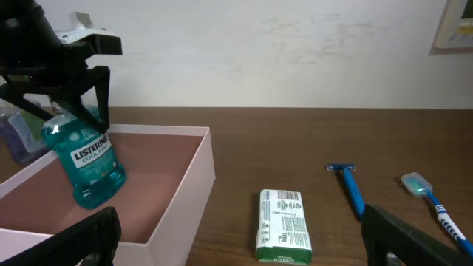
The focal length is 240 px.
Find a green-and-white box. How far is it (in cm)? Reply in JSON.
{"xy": [283, 240], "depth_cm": 24.7}
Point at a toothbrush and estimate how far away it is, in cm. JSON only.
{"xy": [419, 188], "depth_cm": 32.5}
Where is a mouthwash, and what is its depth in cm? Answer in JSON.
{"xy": [81, 146], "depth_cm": 29.4}
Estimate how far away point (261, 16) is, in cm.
52.4
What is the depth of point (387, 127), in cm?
50.4
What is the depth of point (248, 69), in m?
0.59
